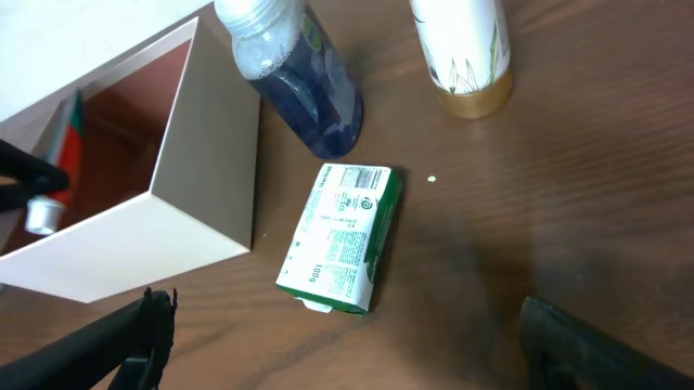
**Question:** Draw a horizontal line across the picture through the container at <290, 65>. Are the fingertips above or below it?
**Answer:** Below.

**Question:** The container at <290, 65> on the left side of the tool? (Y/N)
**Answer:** Y.

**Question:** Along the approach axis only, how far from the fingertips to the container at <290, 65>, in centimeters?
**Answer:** 15.8 centimeters.

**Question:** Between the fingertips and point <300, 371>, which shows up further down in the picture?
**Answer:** Point <300, 371>.

